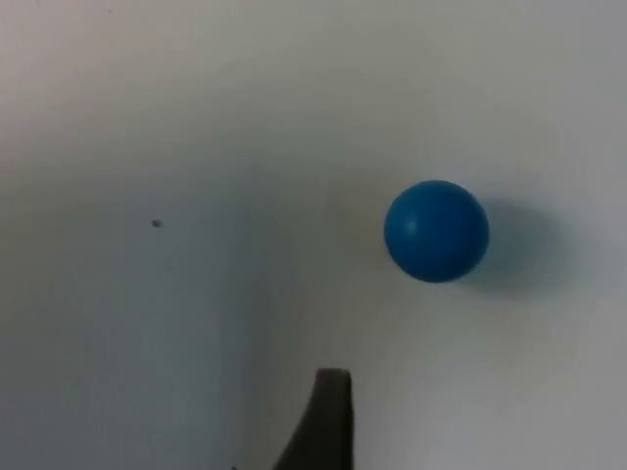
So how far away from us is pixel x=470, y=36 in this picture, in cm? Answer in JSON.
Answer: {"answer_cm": 28.8}
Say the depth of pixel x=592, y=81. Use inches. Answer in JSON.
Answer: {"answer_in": 11.1}
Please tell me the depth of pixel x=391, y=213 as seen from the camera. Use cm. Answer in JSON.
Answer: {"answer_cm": 25.6}
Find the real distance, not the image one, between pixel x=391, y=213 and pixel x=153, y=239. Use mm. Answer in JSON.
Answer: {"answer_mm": 120}
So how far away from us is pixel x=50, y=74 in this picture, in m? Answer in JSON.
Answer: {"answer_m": 0.305}
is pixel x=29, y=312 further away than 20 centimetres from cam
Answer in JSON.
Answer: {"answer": true}
